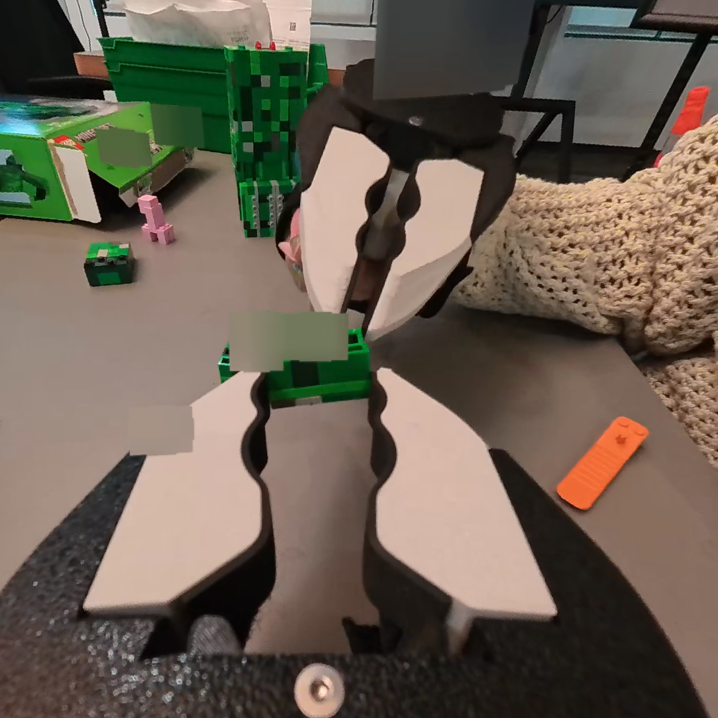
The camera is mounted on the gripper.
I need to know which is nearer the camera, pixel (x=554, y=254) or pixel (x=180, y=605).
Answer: pixel (x=180, y=605)
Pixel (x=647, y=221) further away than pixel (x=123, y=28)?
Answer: no
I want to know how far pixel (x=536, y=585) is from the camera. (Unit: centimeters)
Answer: 6.6 centimeters
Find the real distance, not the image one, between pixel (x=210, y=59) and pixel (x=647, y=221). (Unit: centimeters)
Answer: 58.2 centimeters
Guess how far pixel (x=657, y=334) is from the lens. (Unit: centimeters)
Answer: 30.7 centimeters
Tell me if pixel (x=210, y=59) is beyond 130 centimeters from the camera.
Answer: no
